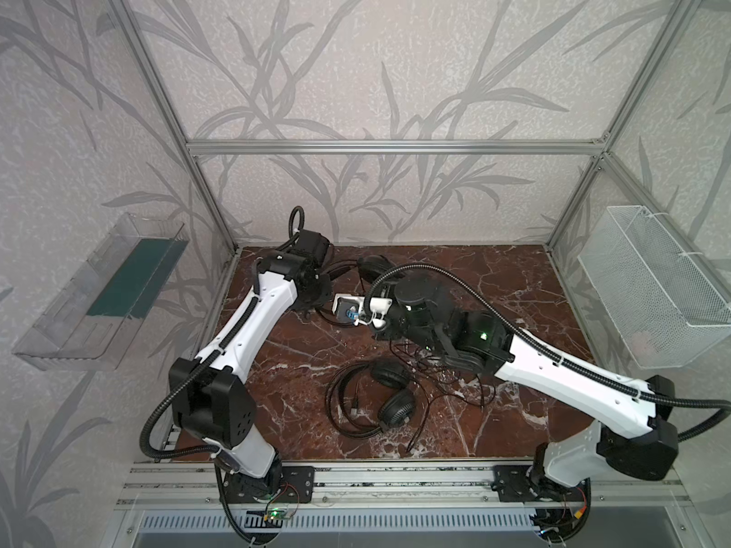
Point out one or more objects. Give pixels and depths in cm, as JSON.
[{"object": "aluminium frame crossbar", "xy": [196, 149], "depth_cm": 95.6}, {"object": "green mat in bin", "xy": [143, 275], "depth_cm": 66.5}]
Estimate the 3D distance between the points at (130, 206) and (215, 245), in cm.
41.5
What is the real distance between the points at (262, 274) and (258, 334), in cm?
10.9
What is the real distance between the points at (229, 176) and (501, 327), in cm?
94.7
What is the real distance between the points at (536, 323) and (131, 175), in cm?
115.1
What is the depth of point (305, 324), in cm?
102.5
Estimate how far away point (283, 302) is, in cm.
55.5
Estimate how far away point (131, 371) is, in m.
0.78
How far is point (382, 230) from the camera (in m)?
1.23
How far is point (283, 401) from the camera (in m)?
0.88
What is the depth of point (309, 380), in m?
0.91
